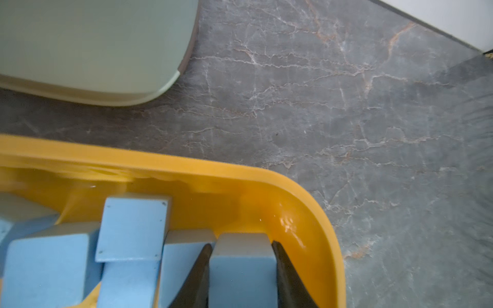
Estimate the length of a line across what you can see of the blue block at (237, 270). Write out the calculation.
Real size ≈ 2.9 cm
Edge pixels: (209, 270), (276, 270)
Size in pixels = 276 - 209 = 67 px
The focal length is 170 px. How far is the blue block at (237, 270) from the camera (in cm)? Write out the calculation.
Distance = focal length * real size / size in pixels = 170 * 2.9 / 67 = 7.4 cm
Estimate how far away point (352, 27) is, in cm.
19.8
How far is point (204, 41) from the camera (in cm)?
14.6
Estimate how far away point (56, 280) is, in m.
0.078
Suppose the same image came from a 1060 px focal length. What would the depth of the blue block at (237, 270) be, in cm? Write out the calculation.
Distance = focal length * real size / size in pixels = 1060 * 2.9 / 67 = 45.9 cm
